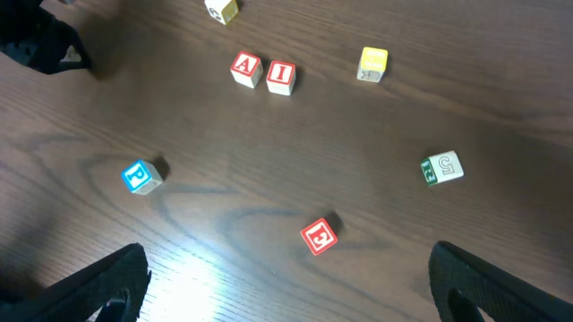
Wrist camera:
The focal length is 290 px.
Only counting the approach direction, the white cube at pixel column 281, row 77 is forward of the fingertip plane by 0.299 m.
